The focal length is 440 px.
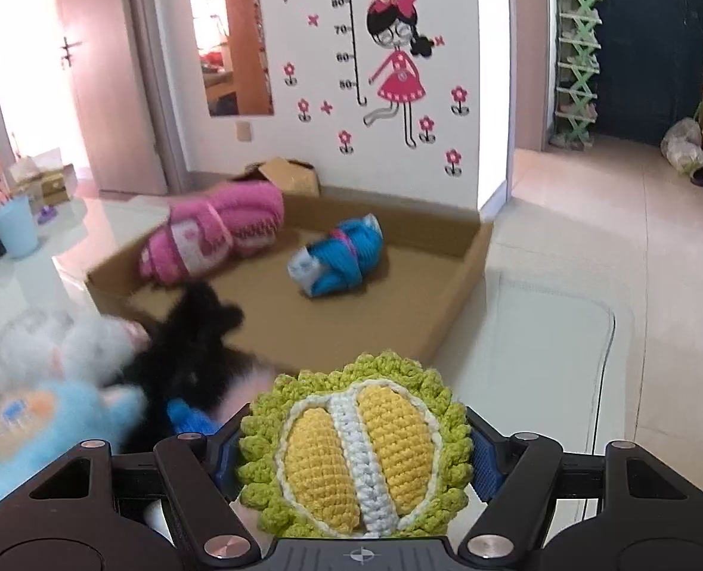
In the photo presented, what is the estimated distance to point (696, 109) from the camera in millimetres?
2008

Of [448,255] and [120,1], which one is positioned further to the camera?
[120,1]

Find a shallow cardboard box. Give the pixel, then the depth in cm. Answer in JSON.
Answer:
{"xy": [457, 278], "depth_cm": 31.7}

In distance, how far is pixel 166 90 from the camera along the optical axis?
6.039 feet

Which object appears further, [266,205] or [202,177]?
[202,177]

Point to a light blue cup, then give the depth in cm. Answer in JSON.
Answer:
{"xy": [14, 229], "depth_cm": 54.5}

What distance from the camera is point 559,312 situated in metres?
0.343

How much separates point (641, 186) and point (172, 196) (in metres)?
2.284

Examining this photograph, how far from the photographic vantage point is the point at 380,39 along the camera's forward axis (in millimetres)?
1240

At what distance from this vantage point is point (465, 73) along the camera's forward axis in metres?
1.165

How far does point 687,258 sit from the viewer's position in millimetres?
1245

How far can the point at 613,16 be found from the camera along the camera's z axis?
2.040 metres

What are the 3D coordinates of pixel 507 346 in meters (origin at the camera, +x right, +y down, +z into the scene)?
(0.116, 0.045, 0.316)

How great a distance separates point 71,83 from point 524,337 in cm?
280.3

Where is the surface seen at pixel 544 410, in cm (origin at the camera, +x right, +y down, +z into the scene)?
(12.5, 8.0, 26.2)

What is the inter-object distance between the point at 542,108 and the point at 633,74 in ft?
2.696

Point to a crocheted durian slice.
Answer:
[356, 444]

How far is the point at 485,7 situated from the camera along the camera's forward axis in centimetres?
106.2

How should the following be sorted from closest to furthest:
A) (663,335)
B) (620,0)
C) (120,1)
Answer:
1. (663,335)
2. (120,1)
3. (620,0)

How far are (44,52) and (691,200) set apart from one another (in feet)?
11.964
